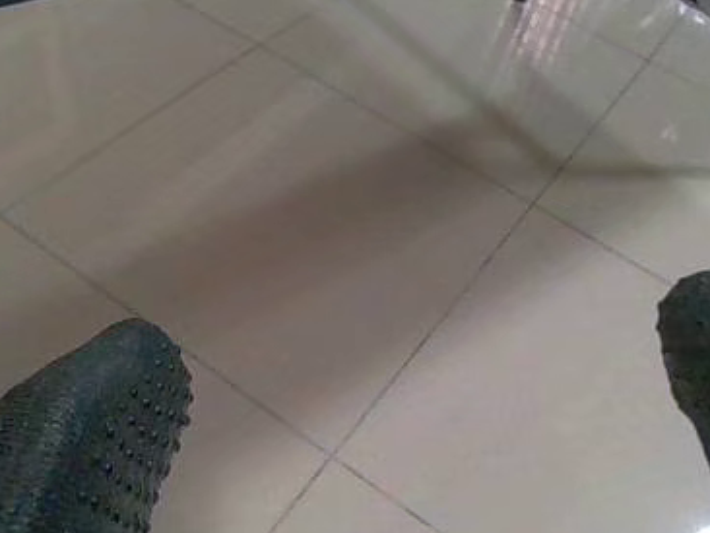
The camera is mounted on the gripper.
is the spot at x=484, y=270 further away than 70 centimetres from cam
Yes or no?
Yes

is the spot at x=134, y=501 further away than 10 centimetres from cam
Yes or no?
No

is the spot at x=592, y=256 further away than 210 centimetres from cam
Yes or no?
No

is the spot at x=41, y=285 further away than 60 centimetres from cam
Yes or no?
Yes

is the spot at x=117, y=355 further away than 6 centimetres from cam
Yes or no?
Yes

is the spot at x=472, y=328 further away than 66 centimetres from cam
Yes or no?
Yes

